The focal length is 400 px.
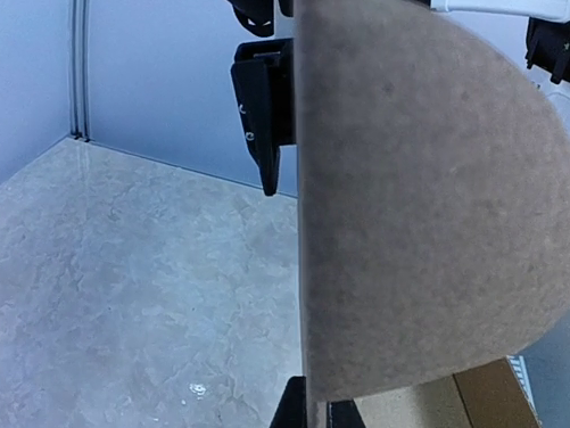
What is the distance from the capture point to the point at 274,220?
63.5cm

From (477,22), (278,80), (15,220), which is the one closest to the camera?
(278,80)

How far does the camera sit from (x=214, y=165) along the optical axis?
787mm

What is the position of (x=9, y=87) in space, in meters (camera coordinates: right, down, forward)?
(-0.474, -0.207, 0.552)

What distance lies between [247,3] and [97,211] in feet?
1.399

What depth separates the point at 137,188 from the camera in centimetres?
63.9

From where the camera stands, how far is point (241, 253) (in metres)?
0.560

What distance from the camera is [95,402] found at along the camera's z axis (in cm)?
34.0

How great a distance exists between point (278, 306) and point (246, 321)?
0.158ft

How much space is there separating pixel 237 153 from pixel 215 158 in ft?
0.161

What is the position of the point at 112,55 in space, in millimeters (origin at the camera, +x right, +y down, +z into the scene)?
(-345, -306, 700)

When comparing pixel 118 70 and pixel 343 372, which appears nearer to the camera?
pixel 343 372

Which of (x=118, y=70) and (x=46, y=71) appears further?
(x=118, y=70)

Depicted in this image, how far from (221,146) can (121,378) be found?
1.618ft

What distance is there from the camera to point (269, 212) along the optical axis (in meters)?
0.651

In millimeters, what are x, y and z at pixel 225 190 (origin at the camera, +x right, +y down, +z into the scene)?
(-100, -39, 677)

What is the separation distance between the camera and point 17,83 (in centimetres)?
56.8

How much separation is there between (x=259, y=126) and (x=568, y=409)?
0.515m

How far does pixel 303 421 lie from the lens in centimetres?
7.4

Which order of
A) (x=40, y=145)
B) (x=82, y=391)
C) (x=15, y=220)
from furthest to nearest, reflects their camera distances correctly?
(x=40, y=145), (x=15, y=220), (x=82, y=391)

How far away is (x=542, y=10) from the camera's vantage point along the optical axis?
28.5cm

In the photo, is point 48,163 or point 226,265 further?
point 48,163

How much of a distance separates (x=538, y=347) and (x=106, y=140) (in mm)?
894
